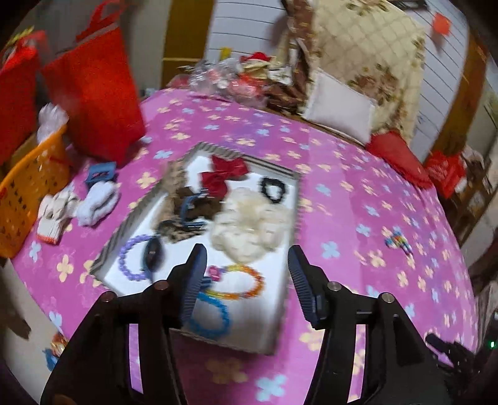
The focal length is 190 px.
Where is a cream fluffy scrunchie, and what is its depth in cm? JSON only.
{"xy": [249, 224], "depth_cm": 26.6}
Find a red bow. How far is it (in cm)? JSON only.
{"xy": [223, 174], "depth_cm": 35.3}
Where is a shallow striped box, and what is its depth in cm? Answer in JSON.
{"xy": [215, 149], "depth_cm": 38.8}
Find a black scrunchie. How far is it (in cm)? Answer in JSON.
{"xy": [274, 188], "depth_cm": 37.0}
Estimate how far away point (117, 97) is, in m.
0.238
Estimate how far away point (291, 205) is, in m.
0.348
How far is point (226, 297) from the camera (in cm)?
21.4
